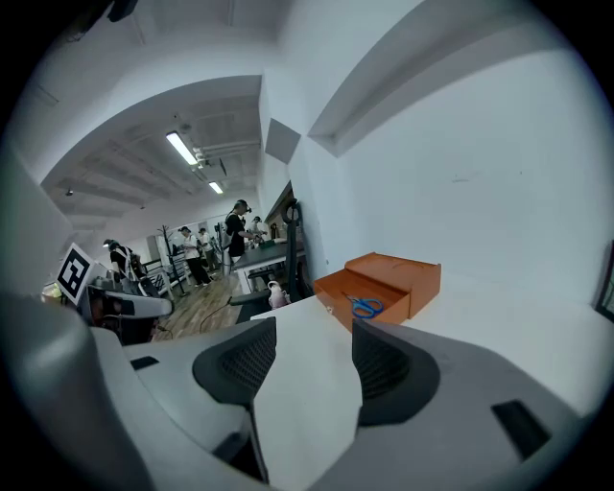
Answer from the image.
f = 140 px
How far from the camera would you say point (287, 159) is? A rough figure will do.
103 cm
Determine whether point (191, 315) is positioned at a distance of less than 400 cm from the camera. Write 1 for yes and 0 for no.
1
Tell me if point (260, 347) is nearer to the camera than 4 cm. Write 1 for yes and 0 for no.
0
